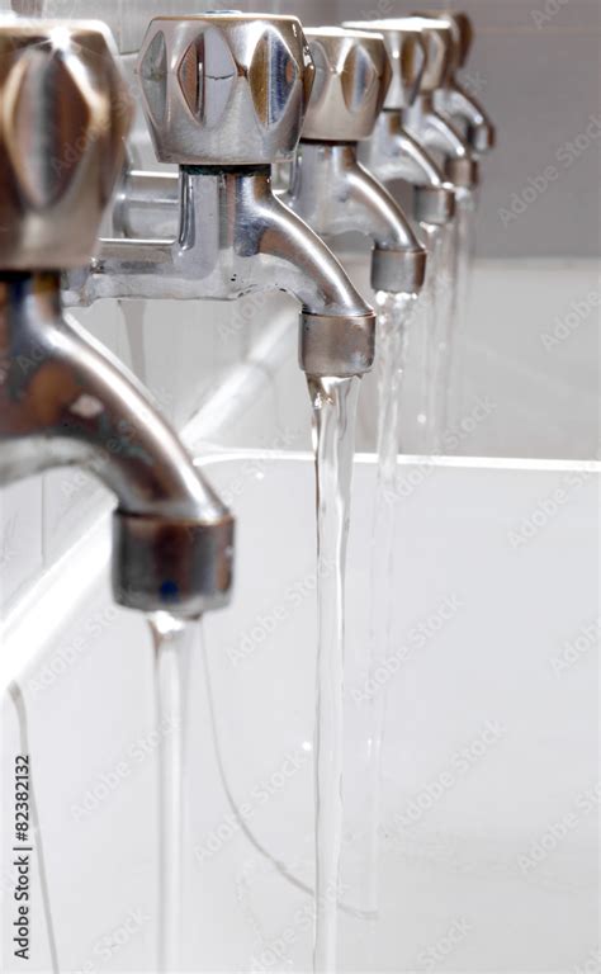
**Question:** Determine the length of the curved spout neck @ 356,211.
**Answer:** Around 7 centimetres, longest side.

**Question:** Work out which of the faucet spout @ 241,265 and the curved spout neck @ 356,211 is closer to the camera.
**Answer:** The faucet spout sits closer.

